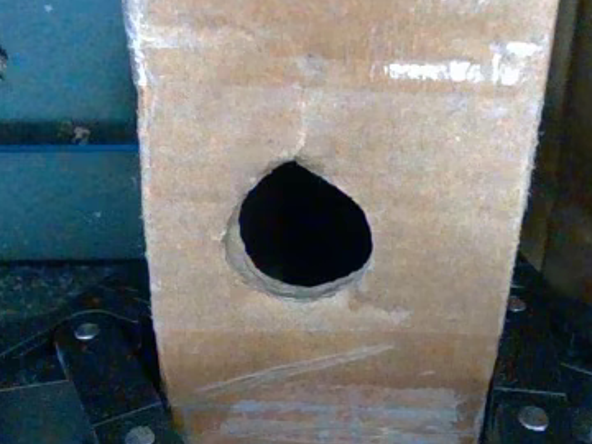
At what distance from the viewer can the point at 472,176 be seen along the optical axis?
9.6cm

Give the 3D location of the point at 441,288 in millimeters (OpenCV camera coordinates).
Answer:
(21, 10, 104)

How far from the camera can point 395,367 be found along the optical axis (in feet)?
0.362

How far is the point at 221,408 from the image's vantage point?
0.379 ft

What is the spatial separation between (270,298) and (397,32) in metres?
0.042

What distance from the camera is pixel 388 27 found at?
8.7cm

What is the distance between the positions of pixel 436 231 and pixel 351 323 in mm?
19

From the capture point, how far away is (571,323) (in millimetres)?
125

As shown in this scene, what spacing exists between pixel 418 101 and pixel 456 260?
0.080 ft

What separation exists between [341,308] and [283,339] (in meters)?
0.010

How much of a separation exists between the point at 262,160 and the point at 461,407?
0.167 feet

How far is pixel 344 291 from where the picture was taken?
0.105m

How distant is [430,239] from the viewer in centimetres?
10.0

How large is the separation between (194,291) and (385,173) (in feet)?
0.109

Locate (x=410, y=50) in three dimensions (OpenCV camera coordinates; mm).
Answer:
(14, -21, 88)

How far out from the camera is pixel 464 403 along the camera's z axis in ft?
0.370

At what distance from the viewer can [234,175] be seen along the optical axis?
0.097 metres

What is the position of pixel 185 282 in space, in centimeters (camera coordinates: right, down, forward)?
(-1.6, 0.9, 10.5)
